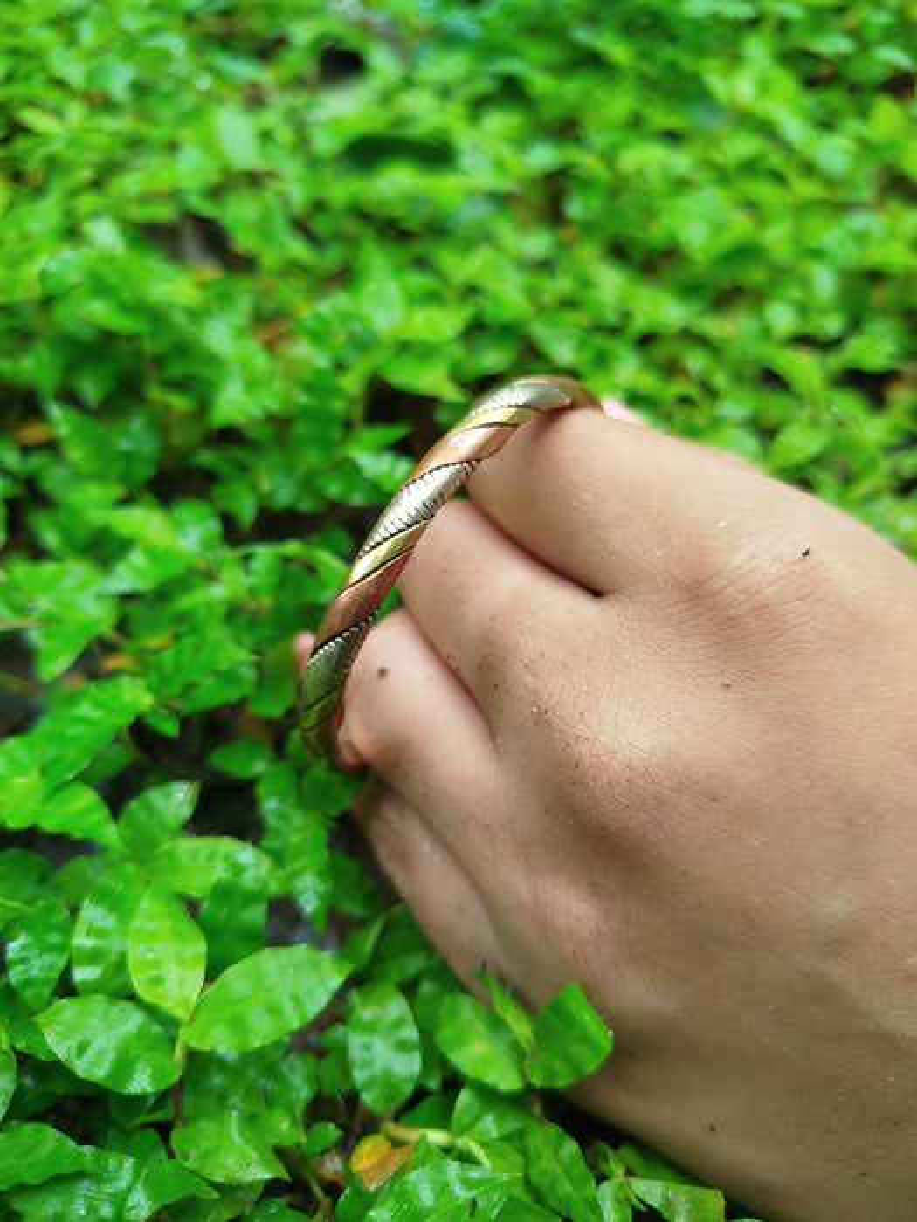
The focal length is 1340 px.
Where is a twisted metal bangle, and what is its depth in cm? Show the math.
Pixel: (407, 535)
Opposite edges: (303, 741), (526, 377)
Size in pixels = √((526 − 303)² + (741 − 377)²) = 427 px
Real size ≈ 6.5 cm
Distance = focal length × real size ÷ size in pixels = 1340 × 6.5 ÷ 427 = 20.4 cm
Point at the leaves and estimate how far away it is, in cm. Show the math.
Pixel: (264, 997)
Opposite edges: (186, 1037), (341, 959)
Size in pixels = √((341 − 186)² + (1037 − 959)²) = 174 px
Real size ≈ 2.6 cm
Distance = focal length × real size ÷ size in pixels = 1340 × 2.6 ÷ 174 = 20.0 cm
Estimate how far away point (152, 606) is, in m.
0.262
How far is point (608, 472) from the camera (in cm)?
23.1
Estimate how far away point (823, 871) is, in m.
0.193
